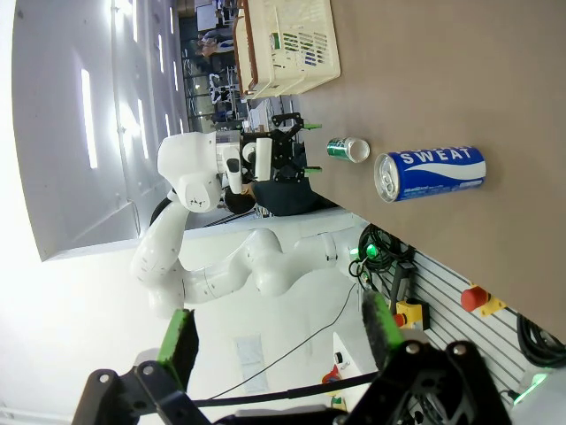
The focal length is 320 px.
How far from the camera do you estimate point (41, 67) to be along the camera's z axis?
181.3 cm

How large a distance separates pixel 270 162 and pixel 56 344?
8.058 ft

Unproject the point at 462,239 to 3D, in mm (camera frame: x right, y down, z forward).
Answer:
(249, 29, 389)

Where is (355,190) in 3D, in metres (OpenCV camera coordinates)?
(0.174, -0.067, 0.748)

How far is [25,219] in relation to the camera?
5.654 ft

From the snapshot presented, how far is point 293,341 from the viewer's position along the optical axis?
212.9 cm

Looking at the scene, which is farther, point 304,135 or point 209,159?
point 304,135

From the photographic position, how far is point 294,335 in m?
2.12

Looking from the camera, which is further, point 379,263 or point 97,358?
point 97,358

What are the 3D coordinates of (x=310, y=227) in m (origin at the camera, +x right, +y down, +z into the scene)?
(0.178, 0.059, 1.998)

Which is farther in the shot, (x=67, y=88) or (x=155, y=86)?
(x=155, y=86)

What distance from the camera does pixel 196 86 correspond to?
20.701 feet

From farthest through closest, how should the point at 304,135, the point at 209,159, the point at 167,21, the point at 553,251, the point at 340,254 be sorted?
the point at 167,21
the point at 304,135
the point at 340,254
the point at 209,159
the point at 553,251

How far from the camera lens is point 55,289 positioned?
1836 mm

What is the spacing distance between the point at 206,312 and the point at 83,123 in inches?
91.76

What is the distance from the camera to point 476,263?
366 millimetres

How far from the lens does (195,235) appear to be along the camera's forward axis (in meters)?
1.91

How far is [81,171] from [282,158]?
288.0 cm

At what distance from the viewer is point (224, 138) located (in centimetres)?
61.0

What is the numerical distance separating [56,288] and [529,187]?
2.52 m

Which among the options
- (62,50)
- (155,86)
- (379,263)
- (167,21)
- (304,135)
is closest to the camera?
(379,263)

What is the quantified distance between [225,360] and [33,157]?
6.890 feet

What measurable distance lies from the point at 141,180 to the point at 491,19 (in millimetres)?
4990
